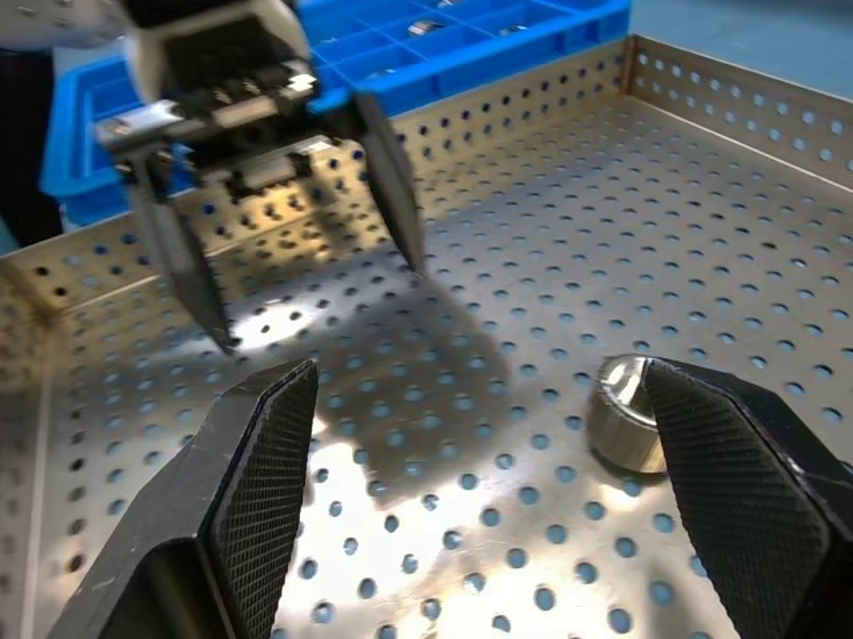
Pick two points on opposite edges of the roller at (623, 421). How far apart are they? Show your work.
Actual span ≈ 3.7 cm
Edges: (614, 358), (630, 471)
Apparent span = √((630 - 614)² + (471 - 358)²) = 114 px
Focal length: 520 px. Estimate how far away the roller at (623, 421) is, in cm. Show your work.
Depth = focal length × actual span / apparent span = 520 × 3.7 / 114 = 16.9 cm
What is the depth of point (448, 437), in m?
0.20
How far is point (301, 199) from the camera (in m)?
0.31
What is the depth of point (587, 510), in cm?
17.1
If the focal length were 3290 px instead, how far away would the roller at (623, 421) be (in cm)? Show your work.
Depth = focal length × actual span / apparent span = 3290 × 3.7 / 114 = 106.8 cm
